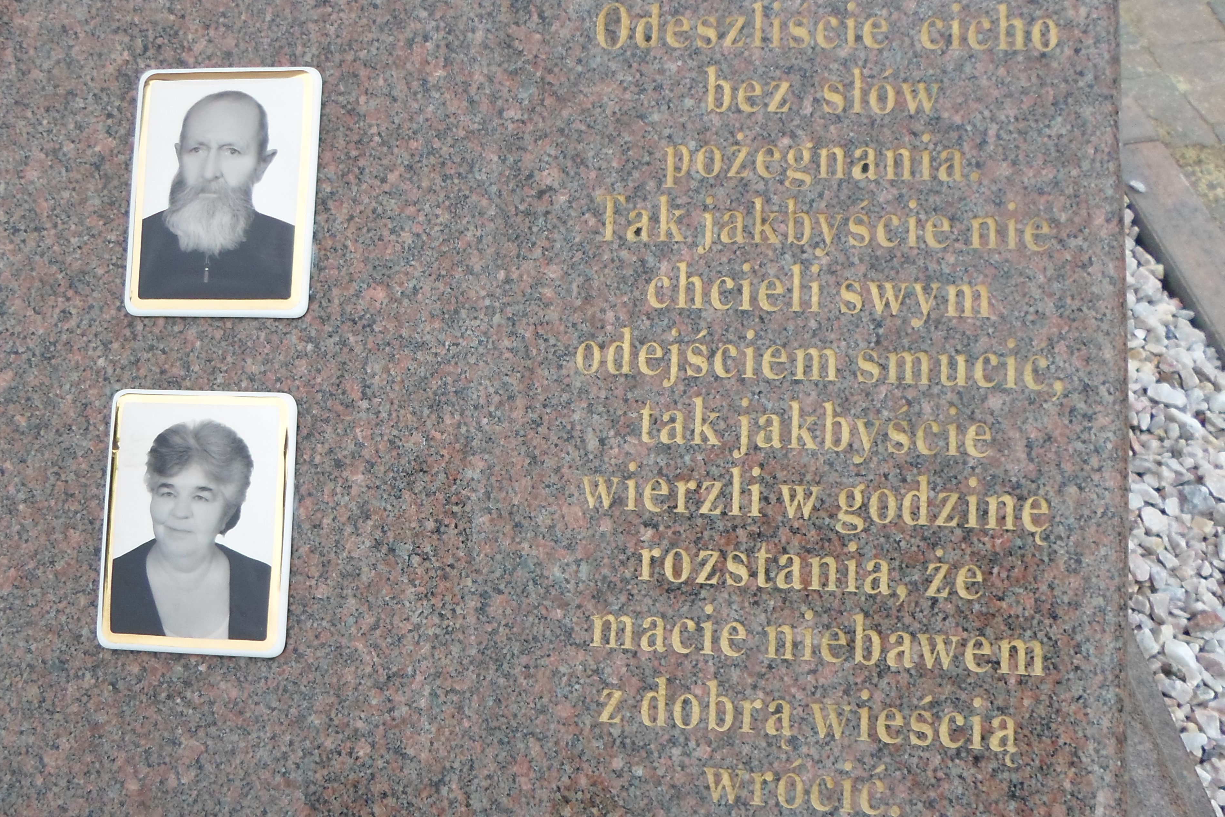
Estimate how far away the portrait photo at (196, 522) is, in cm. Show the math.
Opposite edges: (196, 390), (196, 654)
Actual span ≈ 12.1 cm
Span in pixels = 654 - 390 = 264 px
Focal length ≈ 1070 px
Distance = focal length * actual span / span in pixels = 1070 * 12.1 / 264 = 49.0 cm
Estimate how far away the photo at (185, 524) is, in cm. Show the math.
Opposite edges: (196, 391), (196, 654)
Actual span ≈ 12.1 cm
Span in pixels = 654 - 391 = 263 px
Distance = focal length * actual span / span in pixels = 1070 * 12.1 / 263 = 49.2 cm
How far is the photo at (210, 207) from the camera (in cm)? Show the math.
Opposite edges: (229, 67), (229, 317)
Actual span ≈ 11.7 cm
Span in pixels = 317 - 67 = 250 px
Distance = focal length * actual span / span in pixels = 1070 * 11.7 / 250 = 50.1 cm
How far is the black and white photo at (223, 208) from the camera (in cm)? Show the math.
Opposite edges: (223, 69), (223, 316)
Actual span ≈ 11.6 cm
Span in pixels = 316 - 69 = 247 px
Distance = focal length * actual span / span in pixels = 1070 * 11.6 / 247 = 50.3 cm
